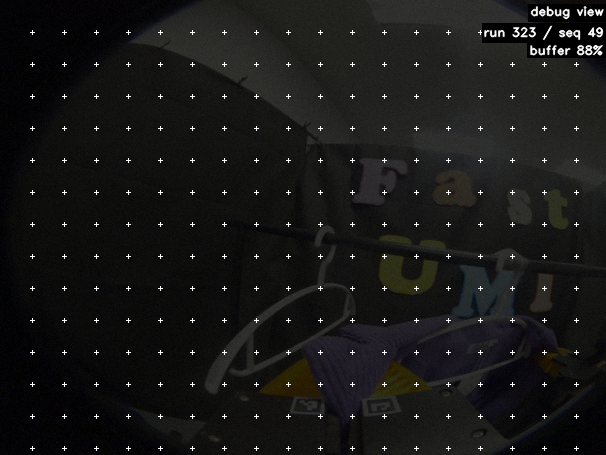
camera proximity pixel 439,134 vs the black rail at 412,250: The black rail at 412,250
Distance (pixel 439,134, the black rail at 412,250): 126.8 inches
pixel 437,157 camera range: 40.8 inches
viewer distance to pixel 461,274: 32.1 inches
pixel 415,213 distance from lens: 39.4 inches
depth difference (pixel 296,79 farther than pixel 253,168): 21.7 inches
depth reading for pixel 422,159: 42.2 inches
